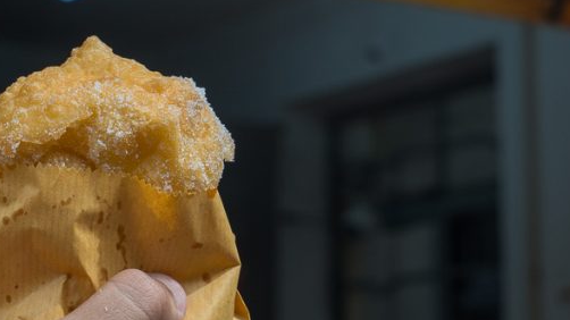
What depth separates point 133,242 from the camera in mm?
948

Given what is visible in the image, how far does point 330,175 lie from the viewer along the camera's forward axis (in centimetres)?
798

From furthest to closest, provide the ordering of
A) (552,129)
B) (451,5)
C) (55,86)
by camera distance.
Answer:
1. (552,129)
2. (451,5)
3. (55,86)

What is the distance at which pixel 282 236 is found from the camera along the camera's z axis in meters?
7.93

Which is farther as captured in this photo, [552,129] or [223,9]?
[223,9]

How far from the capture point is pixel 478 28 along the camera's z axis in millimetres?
6712

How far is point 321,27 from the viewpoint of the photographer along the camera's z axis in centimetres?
780

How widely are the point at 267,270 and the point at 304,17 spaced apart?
1364mm

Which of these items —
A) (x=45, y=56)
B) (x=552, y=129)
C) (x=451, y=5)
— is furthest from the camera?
(x=45, y=56)

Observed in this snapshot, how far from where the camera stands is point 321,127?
805cm

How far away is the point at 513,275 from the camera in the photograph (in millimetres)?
6372

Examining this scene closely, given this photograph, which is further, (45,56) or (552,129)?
(45,56)

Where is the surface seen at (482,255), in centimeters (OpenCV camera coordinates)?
(91, 45, 692)

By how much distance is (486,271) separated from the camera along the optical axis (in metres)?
6.89

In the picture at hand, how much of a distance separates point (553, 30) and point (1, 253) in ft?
18.3

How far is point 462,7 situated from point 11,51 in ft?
19.0

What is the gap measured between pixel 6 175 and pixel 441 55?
19.9 ft

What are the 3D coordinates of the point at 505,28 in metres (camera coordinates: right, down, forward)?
(0.97, -0.58, 6.55)

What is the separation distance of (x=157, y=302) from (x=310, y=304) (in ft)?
23.1

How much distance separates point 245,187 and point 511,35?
191cm

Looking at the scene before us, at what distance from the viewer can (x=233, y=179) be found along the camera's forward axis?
25.6 feet

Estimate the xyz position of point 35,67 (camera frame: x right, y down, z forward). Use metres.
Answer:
(-1.53, -0.57, 9.13)

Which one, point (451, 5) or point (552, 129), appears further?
point (552, 129)
